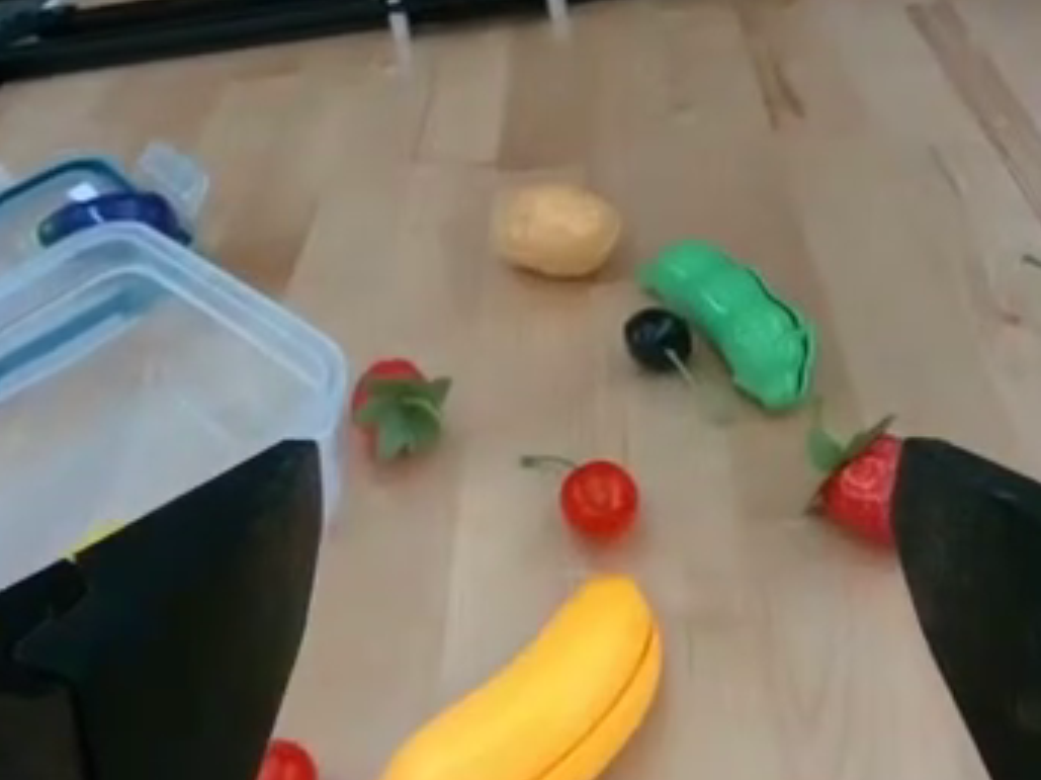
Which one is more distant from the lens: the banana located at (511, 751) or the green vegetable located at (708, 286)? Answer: The green vegetable is the farther one.
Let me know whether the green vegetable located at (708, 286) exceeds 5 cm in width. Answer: no
